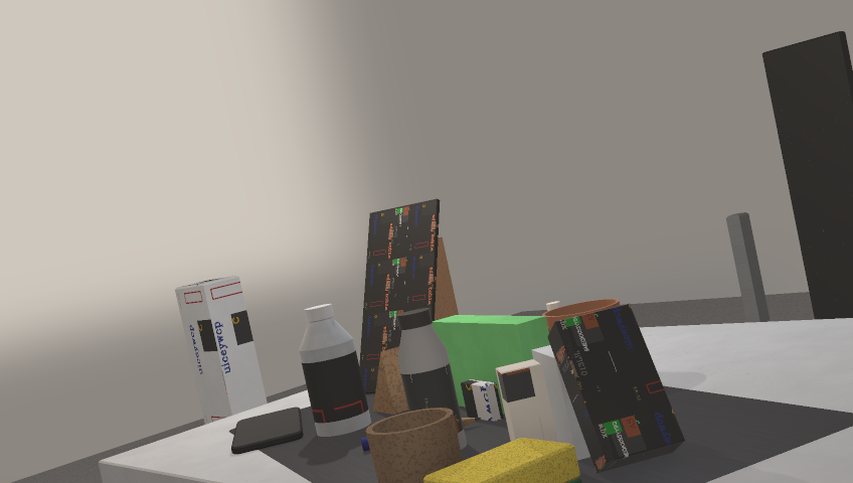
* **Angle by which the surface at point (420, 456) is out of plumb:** 1 degree
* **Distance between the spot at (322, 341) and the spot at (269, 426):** 15.4 centimetres
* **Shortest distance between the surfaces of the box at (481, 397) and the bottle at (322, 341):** 12.2 centimetres
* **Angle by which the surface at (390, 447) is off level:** 89 degrees
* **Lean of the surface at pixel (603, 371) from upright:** 28 degrees
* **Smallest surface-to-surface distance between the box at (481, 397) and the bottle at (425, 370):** 5.7 centimetres
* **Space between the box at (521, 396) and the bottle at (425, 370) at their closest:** 10.2 centimetres
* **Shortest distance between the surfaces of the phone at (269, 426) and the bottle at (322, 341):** 1.5 centimetres
